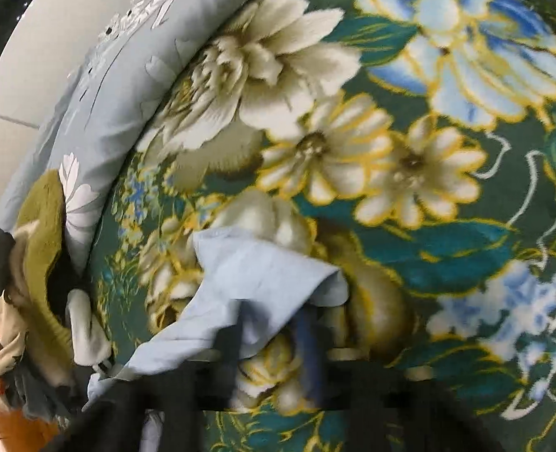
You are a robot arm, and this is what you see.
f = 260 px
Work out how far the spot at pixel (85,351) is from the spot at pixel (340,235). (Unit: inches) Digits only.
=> 12.3
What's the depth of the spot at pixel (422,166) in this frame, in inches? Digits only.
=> 4.3
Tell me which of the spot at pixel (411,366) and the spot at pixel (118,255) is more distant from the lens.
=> spot at pixel (118,255)
